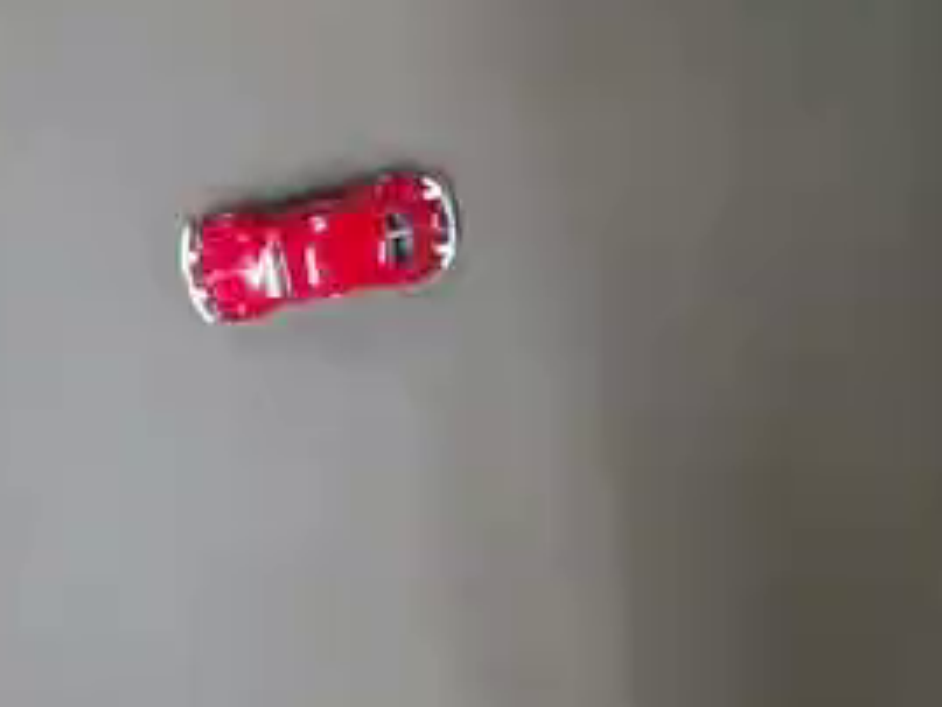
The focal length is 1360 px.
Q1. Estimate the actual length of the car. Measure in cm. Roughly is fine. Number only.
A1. 12

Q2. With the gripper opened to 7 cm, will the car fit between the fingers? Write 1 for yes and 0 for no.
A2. 1

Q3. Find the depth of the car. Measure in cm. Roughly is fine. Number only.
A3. 58

